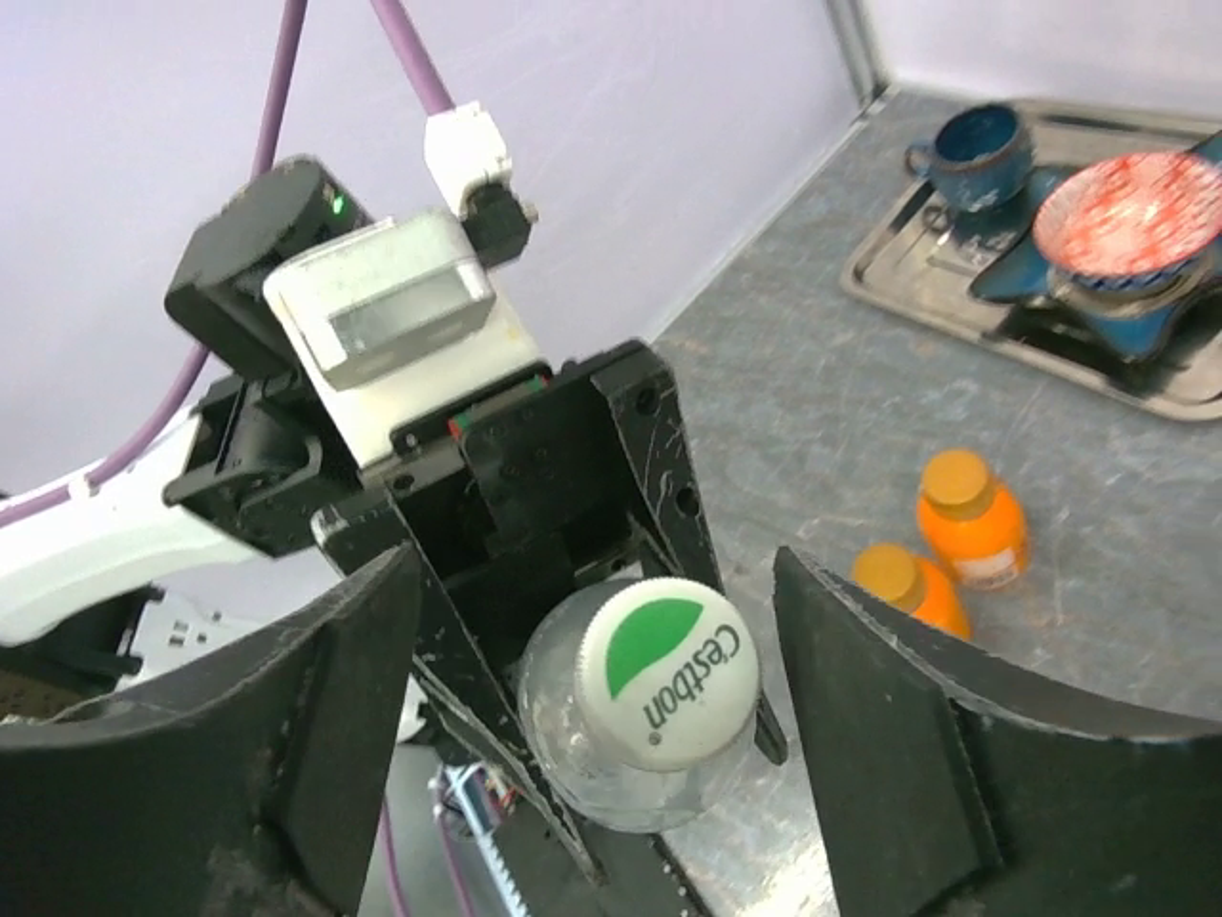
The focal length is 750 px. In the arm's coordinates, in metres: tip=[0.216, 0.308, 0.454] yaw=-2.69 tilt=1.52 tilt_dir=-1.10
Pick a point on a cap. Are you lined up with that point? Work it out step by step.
Cap: at (669, 660)
Where the gripper would land, going straight down: (761, 698)
Offset right in the image ≈ 0.016 m, ignoring height (the point only appears left of the landing spot because of the viewpoint)
Offset up in the image ≈ -0.024 m, ignoring height (the point only appears above the landing spot because of the viewpoint)
Image right, in the arm's axes = (cos(yaw), sin(yaw)) = (cos(-2.69), sin(-2.69)) = (-0.900, -0.436)
Image up, in the arm's axes = (-sin(yaw), cos(yaw)) = (0.436, -0.900)
Move = offset right · image right + offset up · image up = 0.016 · (-0.900, -0.436) + (-0.024) · (0.436, -0.900) = (-0.025, 0.015) m
New position = tip + move = (0.216, 0.308) + (-0.025, 0.015) = (0.191, 0.323) m
Length of the move = √((-0.025)² + 0.015²) = 0.029 m
Lined up (within 0.02 m)? 0.029 ≥ 0.02, so no
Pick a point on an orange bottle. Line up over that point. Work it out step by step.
Orange bottle: at (969, 516)
Where the gripper would land, going straight down: (761, 698)
Offset right in the image ≈ 0.065 m
Offset up in the image ≈ 0.174 m
Image right, in the arm's axes = (cos(yaw), sin(yaw)) = (cos(-2.69), sin(-2.69)) = (-0.900, -0.436)
Image up, in the arm's axes = (-sin(yaw), cos(yaw)) = (0.436, -0.900)
Move = offset right · image right + offset up · image up = 0.065 · (-0.900, -0.436) + 0.174 · (0.436, -0.900) = (0.017, -0.185) m
New position = tip + move = (0.216, 0.308) + (0.017, -0.185) = (0.233, 0.123) m
Length of the move = √(0.017² + (-0.185)²) = 0.186 m
Lined up before the move (within 0.02 m)? 0.186 ≥ 0.02, so no
